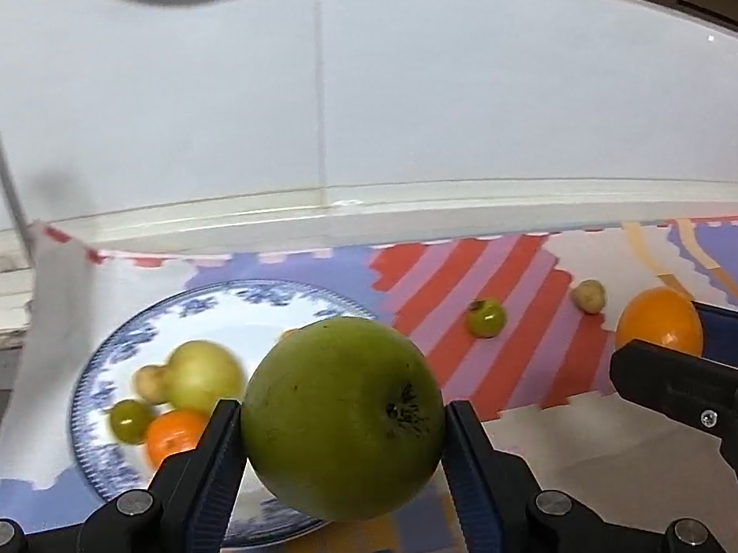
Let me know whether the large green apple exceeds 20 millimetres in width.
Yes
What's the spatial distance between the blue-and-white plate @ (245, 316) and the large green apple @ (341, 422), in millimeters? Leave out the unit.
270
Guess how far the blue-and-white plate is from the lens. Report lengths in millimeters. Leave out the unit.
355
